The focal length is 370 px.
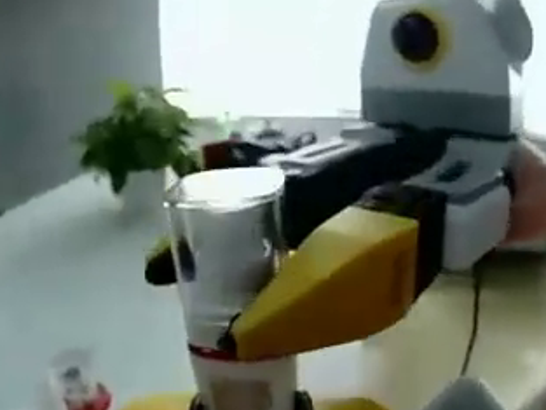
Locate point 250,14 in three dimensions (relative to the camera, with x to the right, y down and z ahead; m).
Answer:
(-0.115, -1.180, 2.080)

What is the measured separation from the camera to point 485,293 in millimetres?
1882

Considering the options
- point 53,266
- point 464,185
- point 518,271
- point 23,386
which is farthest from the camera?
point 518,271

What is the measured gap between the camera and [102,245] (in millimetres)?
811

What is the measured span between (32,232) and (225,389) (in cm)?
103.4

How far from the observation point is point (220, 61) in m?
2.194

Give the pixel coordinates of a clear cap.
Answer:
(224, 241)

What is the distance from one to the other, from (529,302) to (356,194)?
226.6 centimetres

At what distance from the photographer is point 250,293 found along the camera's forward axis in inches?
3.21

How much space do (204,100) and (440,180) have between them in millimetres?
2320

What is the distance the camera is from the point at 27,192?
2565 millimetres

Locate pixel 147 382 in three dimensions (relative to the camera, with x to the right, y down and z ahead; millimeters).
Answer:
(-160, 229, 419)

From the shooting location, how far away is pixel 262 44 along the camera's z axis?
7.000ft

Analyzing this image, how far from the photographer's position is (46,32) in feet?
7.134

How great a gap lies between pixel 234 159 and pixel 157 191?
292 millimetres

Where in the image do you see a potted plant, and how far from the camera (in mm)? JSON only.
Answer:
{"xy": [140, 136], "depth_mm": 917}

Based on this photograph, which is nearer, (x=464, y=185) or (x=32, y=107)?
(x=464, y=185)

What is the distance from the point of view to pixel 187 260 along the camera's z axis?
0.265ft
